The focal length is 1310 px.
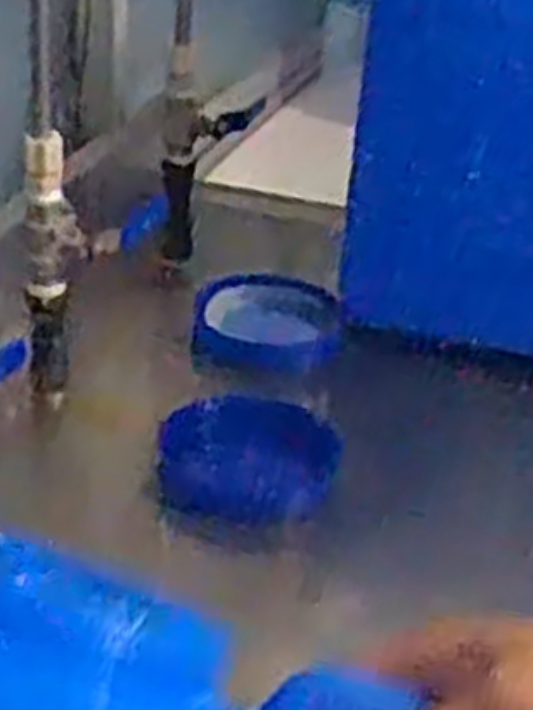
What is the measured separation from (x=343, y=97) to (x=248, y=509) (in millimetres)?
858

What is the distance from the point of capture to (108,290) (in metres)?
1.030

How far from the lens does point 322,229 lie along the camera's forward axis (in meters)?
1.338

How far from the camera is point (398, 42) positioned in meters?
1.180

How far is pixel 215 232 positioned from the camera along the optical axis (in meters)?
1.303

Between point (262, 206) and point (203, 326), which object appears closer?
point (203, 326)

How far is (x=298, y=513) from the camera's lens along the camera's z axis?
0.889m

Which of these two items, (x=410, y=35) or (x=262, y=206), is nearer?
(x=410, y=35)

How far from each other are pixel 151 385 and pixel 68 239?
0.490 feet

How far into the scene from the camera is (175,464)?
866 millimetres

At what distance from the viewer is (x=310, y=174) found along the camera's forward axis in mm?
1633

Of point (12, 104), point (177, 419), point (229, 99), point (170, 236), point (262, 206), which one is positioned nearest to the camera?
point (177, 419)

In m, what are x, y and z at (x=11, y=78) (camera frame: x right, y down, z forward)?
(-0.192, -0.206, 0.988)

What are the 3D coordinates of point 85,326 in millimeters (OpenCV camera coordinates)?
(-137, -21, 989)

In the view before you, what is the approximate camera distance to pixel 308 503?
900mm

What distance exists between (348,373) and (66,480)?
0.232m

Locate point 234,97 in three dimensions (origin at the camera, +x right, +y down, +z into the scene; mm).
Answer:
(-39, -302, 1570)

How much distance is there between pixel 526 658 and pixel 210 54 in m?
1.181

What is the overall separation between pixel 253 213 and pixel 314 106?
0.367m

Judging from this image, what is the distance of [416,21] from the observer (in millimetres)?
1158

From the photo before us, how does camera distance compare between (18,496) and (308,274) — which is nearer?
(18,496)

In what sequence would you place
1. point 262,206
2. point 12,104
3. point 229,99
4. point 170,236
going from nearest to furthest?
point 12,104 < point 170,236 < point 262,206 < point 229,99
